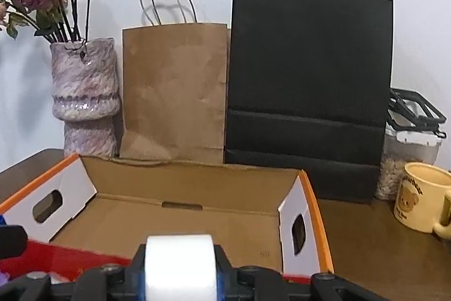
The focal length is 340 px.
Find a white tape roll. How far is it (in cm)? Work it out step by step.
Pixel: (180, 287)
Endpoints: (145, 290), (216, 288)
Apparent span = sqrt((216 - 145)^2 + (290 - 288)^2) = 71 px
True span: about 2.2 cm
Depth = focal length * true span / apparent span = 340 * 2.2 / 71 = 10.5 cm
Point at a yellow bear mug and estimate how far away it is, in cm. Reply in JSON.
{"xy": [428, 204], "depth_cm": 39.5}
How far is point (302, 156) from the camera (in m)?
0.518
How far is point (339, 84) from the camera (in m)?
0.464
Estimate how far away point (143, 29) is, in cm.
59.7
